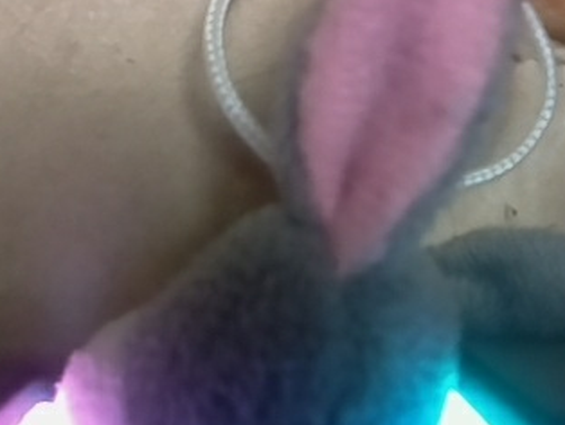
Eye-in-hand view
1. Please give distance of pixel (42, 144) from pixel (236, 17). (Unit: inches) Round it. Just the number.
1
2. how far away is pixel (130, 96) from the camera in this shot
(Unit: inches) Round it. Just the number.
3
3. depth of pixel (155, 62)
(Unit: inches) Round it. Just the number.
3
